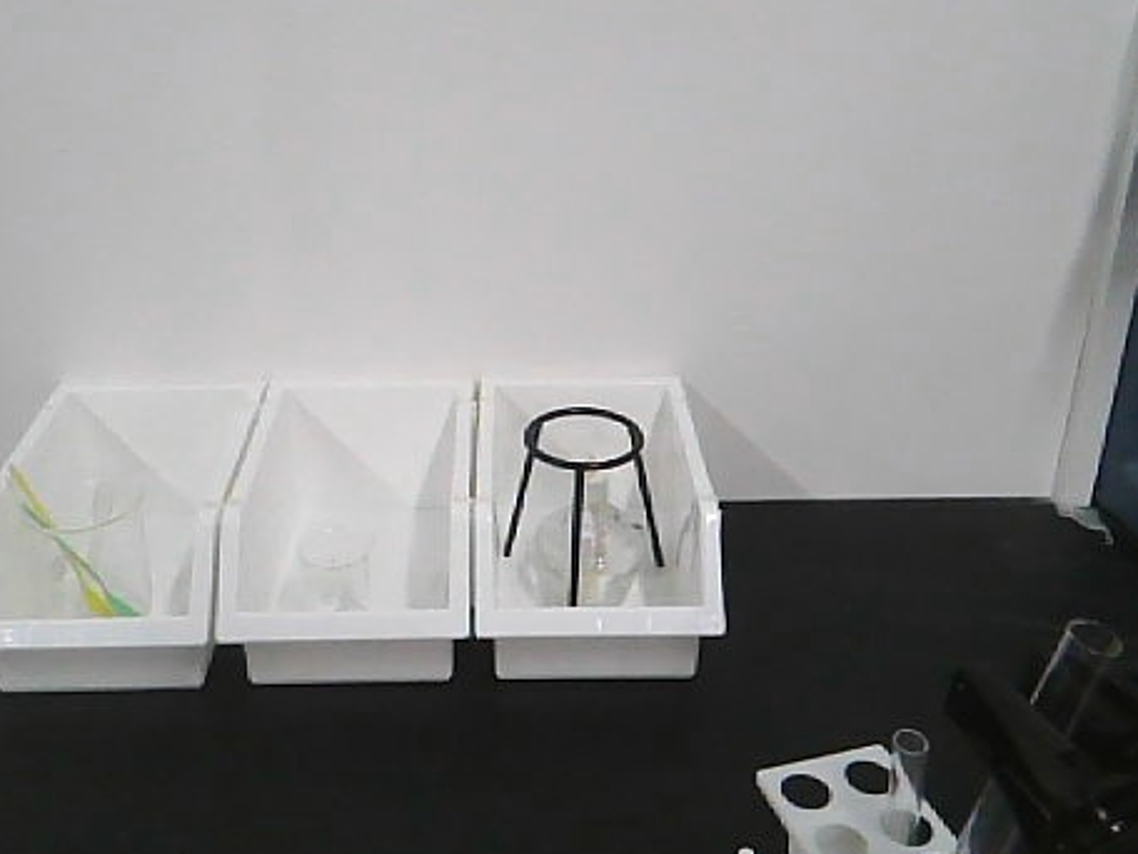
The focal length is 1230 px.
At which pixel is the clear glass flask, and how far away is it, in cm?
(615, 553), 87.4 cm
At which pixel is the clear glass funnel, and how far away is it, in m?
(111, 558), 0.908 m
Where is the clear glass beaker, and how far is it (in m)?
(333, 555), 0.902 m
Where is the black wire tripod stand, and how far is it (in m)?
(580, 440), 0.945 m
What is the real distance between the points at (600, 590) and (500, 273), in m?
0.240
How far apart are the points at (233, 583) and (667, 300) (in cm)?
37.5
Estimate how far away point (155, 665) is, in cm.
77.6
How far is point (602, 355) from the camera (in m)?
0.937
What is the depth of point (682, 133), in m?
0.865
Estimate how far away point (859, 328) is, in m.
0.923
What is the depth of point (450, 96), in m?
0.852
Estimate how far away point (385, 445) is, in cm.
94.5
